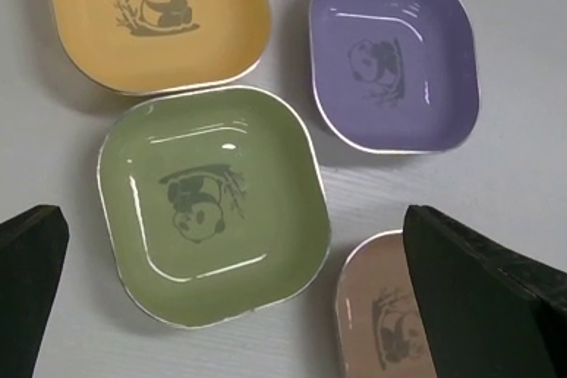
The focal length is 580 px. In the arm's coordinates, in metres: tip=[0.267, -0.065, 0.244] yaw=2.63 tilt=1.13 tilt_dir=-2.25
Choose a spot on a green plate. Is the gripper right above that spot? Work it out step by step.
Green plate: pixel (207, 199)
Where the gripper would land: (126, 255)
Error right in the image ~ 0.052 m
Error up in the image ~ 0.037 m
Image right, in the arm's axes = (cos(yaw), sin(yaw)) = (cos(2.63), sin(2.63)) = (-0.872, 0.490)
Image up, in the arm's axes = (-sin(yaw), cos(yaw)) = (-0.490, -0.872)
Move = error right * image right + error up * image up = 0.052 * (-0.872, 0.490) + 0.037 * (-0.490, -0.872) = (-0.063, -0.007) m
Target = tip + move = (0.267, -0.065) + (-0.063, -0.007) = (0.204, -0.072) m
Length of the move = sqrt((-0.063)**2 + (-0.007)**2) = 0.063 m
Lined up (within 0.02 m)? 0.063 >= 0.02, so no
